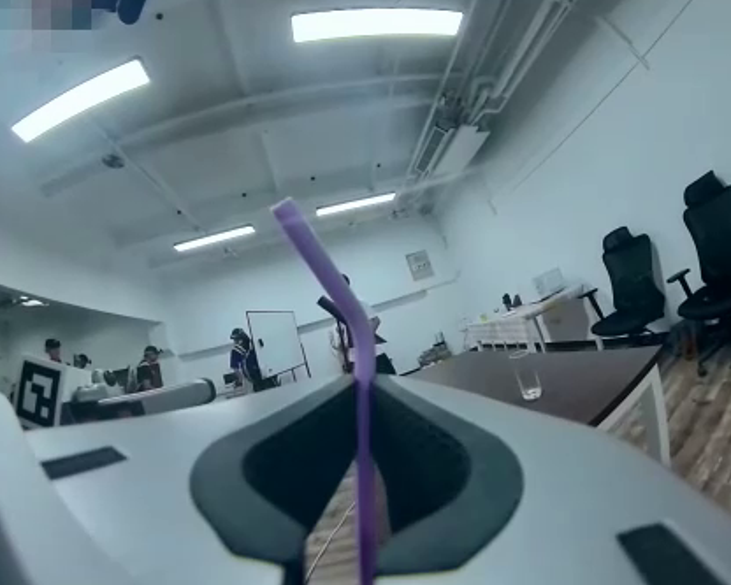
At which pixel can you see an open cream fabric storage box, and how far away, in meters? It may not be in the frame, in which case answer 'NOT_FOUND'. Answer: NOT_FOUND
Judging from the image, how far is the surface at (517, 199) from the surface at (366, 7)? Answer: The vector from the surface at (517, 199) to the surface at (366, 7) has a length of 2.71 m.
Find the cup and give the pixel. It may not be in the frame, in which case answer 'NOT_FOUND'. Answer: (524, 380)
Which of the surface at (568, 34) or the surface at (378, 14) is the shorter distance from the camera? Answer: Between the surface at (568, 34) and the surface at (378, 14), the one more in the foreground is the surface at (378, 14).
